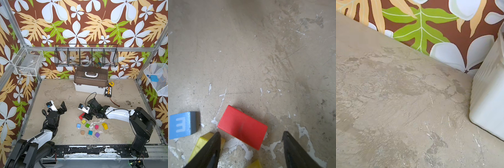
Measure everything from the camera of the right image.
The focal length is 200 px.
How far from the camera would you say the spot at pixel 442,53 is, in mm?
552 millimetres
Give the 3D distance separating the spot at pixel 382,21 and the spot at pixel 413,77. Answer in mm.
198 millimetres
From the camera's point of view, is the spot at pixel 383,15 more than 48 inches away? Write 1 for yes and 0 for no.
0
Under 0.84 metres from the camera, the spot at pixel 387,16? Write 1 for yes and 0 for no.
1
